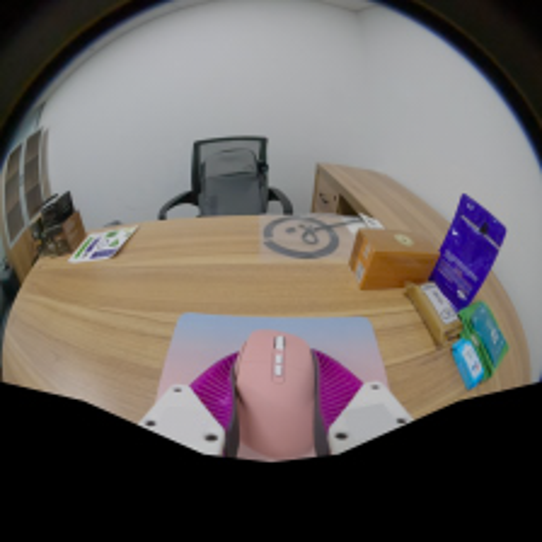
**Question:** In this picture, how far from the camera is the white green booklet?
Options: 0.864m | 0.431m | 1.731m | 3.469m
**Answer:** 0.431m

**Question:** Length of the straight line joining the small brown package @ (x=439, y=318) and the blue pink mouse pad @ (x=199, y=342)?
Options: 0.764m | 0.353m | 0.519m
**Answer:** 0.353m

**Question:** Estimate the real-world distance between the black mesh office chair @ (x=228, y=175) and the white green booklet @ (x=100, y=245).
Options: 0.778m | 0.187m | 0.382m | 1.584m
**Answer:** 0.778m

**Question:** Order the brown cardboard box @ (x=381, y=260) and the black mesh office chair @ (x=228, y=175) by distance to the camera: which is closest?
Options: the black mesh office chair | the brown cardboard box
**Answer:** the brown cardboard box

